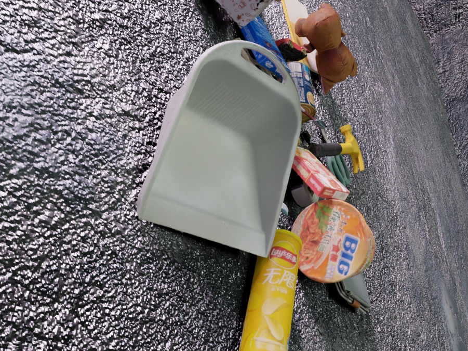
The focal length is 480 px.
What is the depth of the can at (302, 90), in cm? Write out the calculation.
Opposite edges: (295, 61), (312, 119)
Physical size: about 12.7 cm
Size in pixels = sqrt((312 - 295)^2 + (119 - 61)^2) = 60 px
Depth = focal length * physical size / size in pixels = 480 * 12.7 / 60 = 101.6 cm
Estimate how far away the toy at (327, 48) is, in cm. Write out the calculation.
Opposite edges: (312, 13), (343, 81)
Physical size: about 18.9 cm
Size in pixels = sqrt((343 - 312)^2 + (81 - 13)^2) = 75 px
Depth = focal length * physical size / size in pixels = 480 * 18.9 / 75 = 121.0 cm
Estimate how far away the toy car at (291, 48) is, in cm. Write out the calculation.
Opposite edges: (285, 38), (297, 61)
Physical size: about 6.0 cm
Size in pixels = sqrt((297 - 285)^2 + (61 - 38)^2) = 26 px
Depth = focal length * physical size / size in pixels = 480 * 6.0 / 26 = 110.8 cm
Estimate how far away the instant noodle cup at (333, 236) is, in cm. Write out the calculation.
Opposite edges: (332, 199), (332, 283)
Physical size: about 15.8 cm
Size in pixels = 283 - 199 = 84 px
Depth = focal length * physical size / size in pixels = 480 * 15.8 / 84 = 90.3 cm
